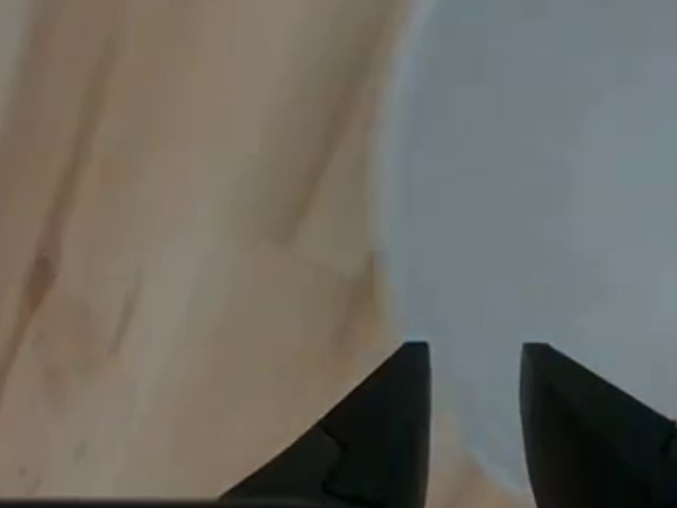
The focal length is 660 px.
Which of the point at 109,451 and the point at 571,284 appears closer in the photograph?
the point at 571,284

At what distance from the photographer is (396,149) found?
0.199m

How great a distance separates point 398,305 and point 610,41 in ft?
0.337

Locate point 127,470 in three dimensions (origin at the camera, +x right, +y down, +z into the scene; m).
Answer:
(-0.068, 0.071, 0.225)

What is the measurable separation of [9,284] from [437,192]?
133 mm

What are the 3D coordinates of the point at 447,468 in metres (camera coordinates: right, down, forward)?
(0.037, 0.072, 0.218)

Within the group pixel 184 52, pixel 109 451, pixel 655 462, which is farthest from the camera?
pixel 109 451

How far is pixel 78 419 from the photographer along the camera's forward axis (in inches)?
8.74

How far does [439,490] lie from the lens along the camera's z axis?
22.0 centimetres

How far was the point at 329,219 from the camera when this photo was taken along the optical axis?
0.670 feet

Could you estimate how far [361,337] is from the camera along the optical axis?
0.211m

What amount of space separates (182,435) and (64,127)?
0.101 m

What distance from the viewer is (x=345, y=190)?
0.202 meters

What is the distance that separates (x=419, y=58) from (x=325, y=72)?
2.8 cm

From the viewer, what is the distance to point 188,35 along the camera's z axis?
0.645 ft

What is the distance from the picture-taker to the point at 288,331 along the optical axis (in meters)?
0.212

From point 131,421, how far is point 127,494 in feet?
0.087

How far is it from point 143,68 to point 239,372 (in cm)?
9.6

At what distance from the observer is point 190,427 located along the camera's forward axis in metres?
0.220

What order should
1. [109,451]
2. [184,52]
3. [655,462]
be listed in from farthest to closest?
[109,451] → [184,52] → [655,462]

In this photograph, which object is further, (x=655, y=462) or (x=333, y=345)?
(x=333, y=345)

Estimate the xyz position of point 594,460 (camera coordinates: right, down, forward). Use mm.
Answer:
(29, 23, 70)

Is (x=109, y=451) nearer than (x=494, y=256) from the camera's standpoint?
No
